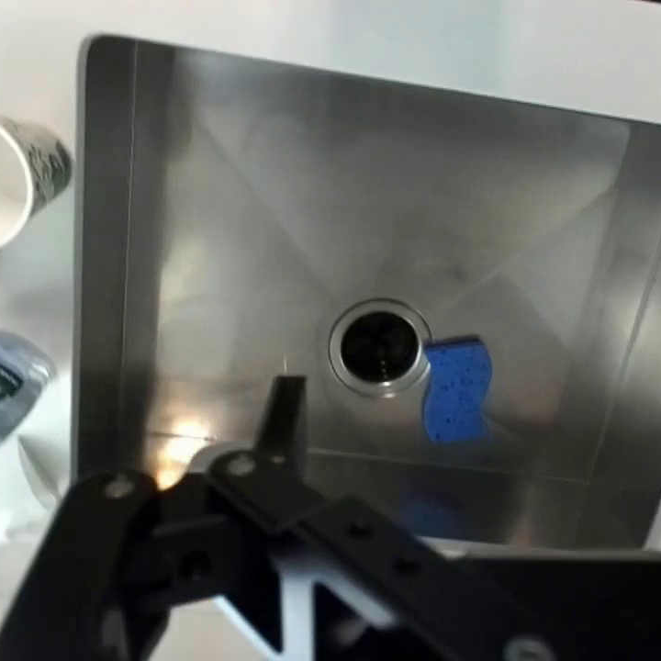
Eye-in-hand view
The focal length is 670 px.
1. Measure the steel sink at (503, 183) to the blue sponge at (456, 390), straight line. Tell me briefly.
Roughly 23.2 cm.
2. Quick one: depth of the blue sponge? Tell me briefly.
Around 76.0 cm.
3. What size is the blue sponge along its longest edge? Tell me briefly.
Estimated 12.2 cm.
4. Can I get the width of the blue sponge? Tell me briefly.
About 6.9 cm.
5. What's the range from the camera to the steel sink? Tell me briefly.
Around 69.8 cm.
